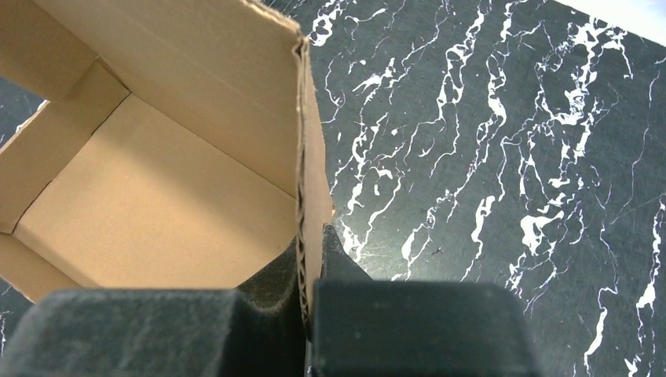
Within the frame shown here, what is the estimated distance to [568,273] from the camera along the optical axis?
13.23 inches

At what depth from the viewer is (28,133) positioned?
287mm

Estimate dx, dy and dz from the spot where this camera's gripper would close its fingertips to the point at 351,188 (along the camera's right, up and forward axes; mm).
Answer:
(26, 21, 199)

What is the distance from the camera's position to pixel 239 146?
26.9 centimetres

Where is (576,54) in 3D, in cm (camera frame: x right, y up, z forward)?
(28.8, 16.3, 39.9)

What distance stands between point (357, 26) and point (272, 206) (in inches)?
9.28

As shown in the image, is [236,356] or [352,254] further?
[352,254]

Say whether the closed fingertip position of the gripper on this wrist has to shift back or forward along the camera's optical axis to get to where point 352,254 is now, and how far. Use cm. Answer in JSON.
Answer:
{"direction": "forward", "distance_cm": 18.3}

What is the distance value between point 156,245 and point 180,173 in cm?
7.2

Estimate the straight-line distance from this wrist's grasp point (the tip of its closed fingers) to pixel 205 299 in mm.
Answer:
117

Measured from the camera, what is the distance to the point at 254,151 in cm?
25.4

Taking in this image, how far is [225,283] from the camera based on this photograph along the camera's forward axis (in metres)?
0.311

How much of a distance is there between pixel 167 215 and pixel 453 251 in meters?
0.280

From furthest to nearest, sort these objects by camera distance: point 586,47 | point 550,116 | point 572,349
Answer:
point 586,47
point 550,116
point 572,349

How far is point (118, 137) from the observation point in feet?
1.116

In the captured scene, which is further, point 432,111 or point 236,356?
point 432,111

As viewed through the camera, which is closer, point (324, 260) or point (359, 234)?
point (324, 260)

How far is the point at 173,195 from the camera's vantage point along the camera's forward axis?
1.076 ft

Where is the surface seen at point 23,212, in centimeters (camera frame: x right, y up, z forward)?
(-29.4, -1.9, 31.9)

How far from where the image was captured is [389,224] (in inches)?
13.42

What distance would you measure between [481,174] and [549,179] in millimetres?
74

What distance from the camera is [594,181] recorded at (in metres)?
0.361

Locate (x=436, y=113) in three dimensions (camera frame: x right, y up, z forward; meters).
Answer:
(0.113, 0.086, 0.373)

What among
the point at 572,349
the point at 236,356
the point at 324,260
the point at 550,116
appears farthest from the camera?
the point at 550,116

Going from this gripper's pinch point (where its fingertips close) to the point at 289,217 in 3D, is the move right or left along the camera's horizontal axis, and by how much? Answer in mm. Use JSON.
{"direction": "left", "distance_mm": 34}

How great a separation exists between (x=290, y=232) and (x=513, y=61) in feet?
1.055

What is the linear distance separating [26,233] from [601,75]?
0.632 m
